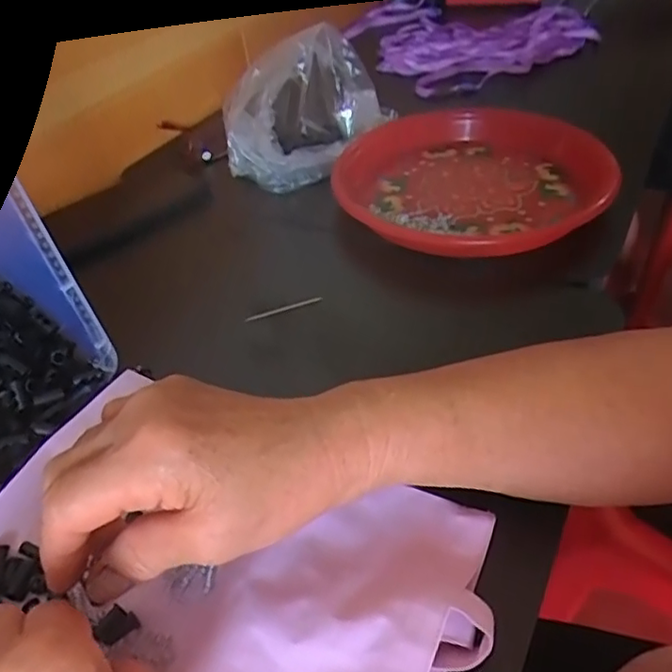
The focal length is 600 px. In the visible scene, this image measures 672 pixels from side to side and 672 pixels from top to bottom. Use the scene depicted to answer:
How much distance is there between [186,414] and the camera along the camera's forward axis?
0.730ft

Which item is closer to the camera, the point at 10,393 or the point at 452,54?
the point at 10,393

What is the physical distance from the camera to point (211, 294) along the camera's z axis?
2.144 ft

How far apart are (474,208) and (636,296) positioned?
3.039 ft

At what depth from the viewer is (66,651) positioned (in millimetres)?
192

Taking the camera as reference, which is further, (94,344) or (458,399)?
(94,344)

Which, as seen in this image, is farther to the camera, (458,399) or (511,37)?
(511,37)

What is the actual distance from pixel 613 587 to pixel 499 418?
1.453ft

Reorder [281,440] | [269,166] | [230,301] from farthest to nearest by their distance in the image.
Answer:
1. [230,301]
2. [269,166]
3. [281,440]

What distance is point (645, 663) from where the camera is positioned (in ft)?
1.28

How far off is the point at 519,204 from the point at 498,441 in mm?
304

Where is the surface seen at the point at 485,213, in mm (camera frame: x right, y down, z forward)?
(125, -103, 505)

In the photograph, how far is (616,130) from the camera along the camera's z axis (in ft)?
2.34

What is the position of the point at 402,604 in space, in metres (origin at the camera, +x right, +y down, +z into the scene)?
(0.029, 0.116, 0.261)

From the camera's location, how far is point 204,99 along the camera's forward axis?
0.70 m

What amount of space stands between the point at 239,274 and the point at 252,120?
160 millimetres

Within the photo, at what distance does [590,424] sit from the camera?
275 millimetres

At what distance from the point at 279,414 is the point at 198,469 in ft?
0.14

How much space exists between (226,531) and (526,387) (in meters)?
0.15

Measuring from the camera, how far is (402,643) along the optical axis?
248 millimetres

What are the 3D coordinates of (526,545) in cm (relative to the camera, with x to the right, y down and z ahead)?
(9.3, 10.3, 29.5)

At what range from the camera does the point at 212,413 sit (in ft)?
0.75

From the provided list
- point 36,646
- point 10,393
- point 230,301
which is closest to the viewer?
point 36,646
